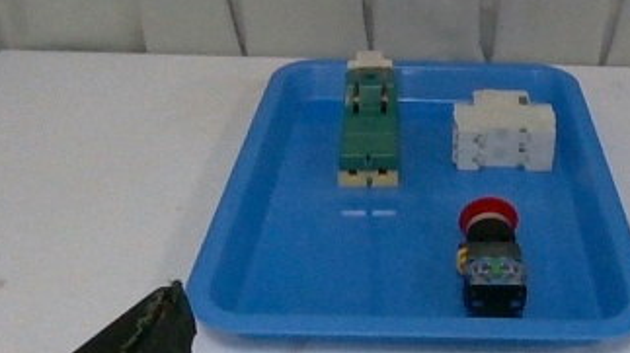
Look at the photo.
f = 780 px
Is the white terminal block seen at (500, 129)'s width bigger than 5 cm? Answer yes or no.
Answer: Yes
